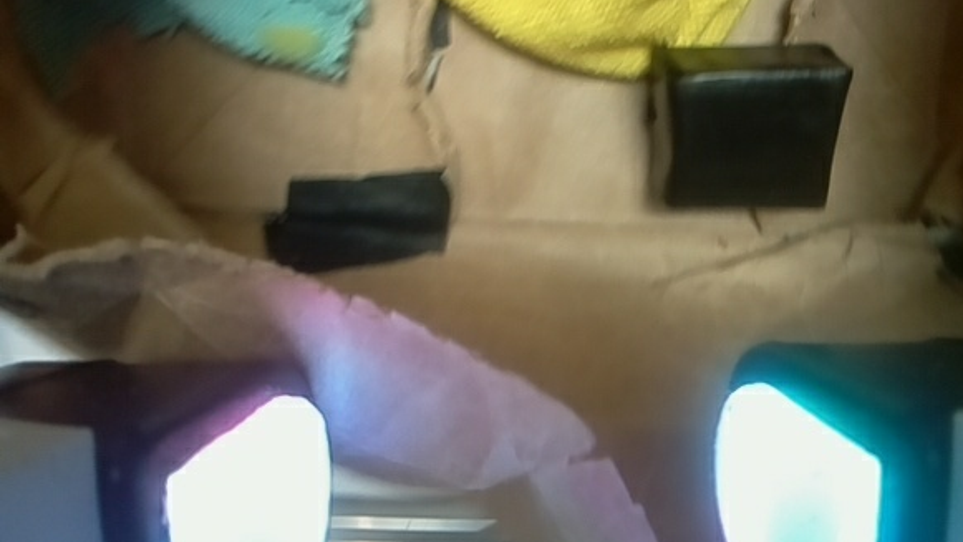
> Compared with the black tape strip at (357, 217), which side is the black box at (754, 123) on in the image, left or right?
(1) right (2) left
(1) right
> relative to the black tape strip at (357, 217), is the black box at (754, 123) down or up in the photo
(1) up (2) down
(1) up
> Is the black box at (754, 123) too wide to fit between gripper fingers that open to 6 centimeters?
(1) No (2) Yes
(1) No
